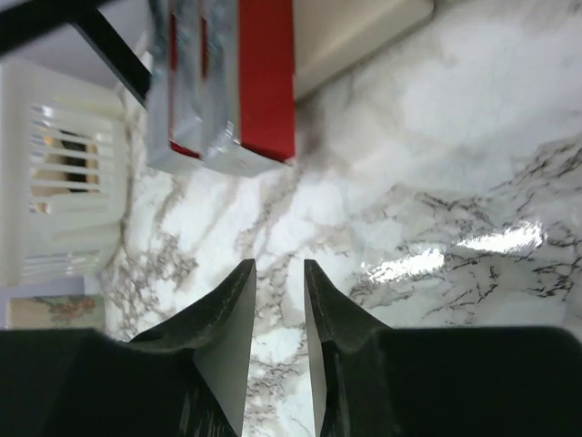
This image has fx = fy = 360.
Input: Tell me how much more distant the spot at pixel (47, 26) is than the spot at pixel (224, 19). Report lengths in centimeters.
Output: 6.6
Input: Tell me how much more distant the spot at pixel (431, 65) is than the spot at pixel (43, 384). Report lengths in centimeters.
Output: 15.1
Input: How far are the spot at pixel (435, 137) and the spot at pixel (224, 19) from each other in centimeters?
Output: 13.8
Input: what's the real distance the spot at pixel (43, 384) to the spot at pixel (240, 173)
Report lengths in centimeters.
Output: 19.8
